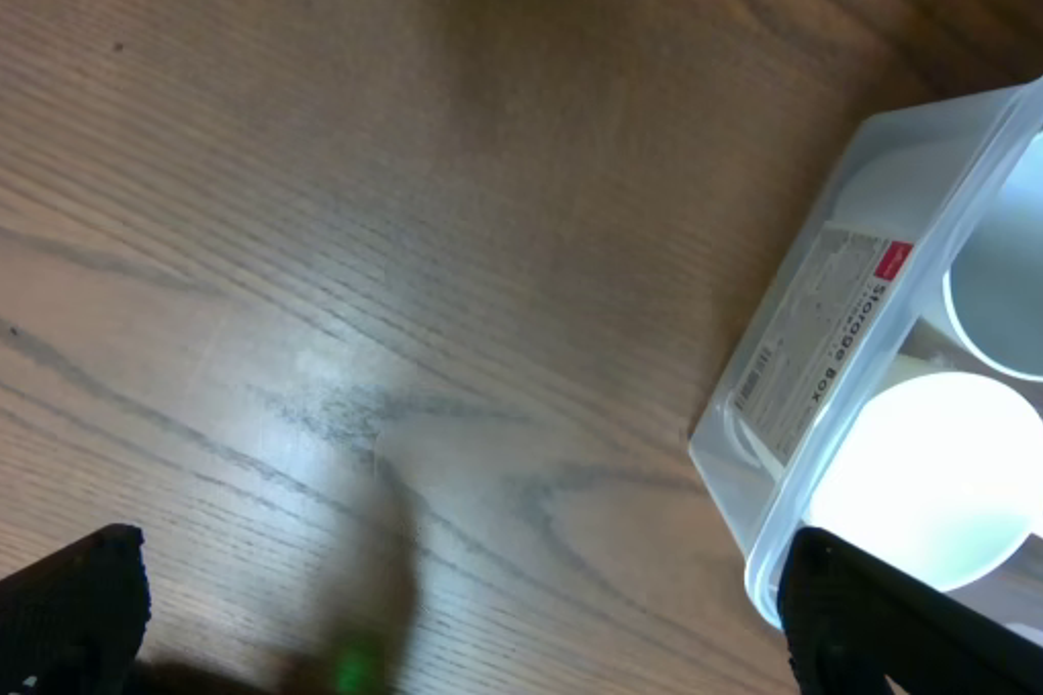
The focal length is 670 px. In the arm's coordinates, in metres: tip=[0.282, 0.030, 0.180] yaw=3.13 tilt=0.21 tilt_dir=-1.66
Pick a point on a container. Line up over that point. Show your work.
Container: pixel (896, 213)
Where the gripper would land: (445, 295)
Error right in the image ≈ 0.142 m
Error up in the image ≈ 0.042 m
Image right, in the arm's axes = (cos(yaw), sin(yaw)) = (cos(3.13), sin(3.13)) = (-1.000, 0.012)
Image up, in the arm's axes = (-sin(yaw), cos(yaw)) = (-0.012, -1.000)
Move = error right * image right + error up * image up = 0.142 * (-1.000, 0.012) + 0.042 * (-0.012, -1.000) = (-0.143, -0.040) m
New position = tip + move = (0.282, 0.030) + (-0.143, -0.040) = (0.139, -0.010) m
Distance to move = sqrt((-0.143)^2 + (-0.040)^2) = 0.148 m
Lined up already (within 0.02 m)? 0.148 >= 0.02, so no
